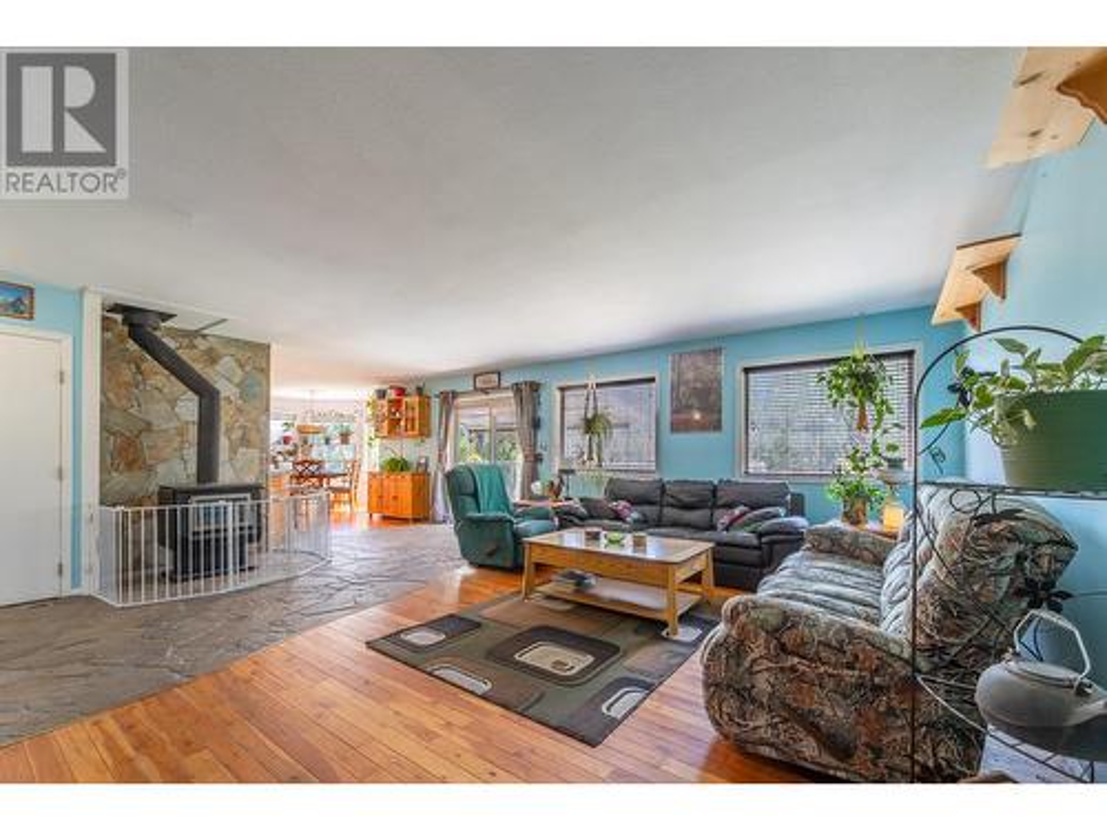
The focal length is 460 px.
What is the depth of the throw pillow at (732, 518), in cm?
421.1
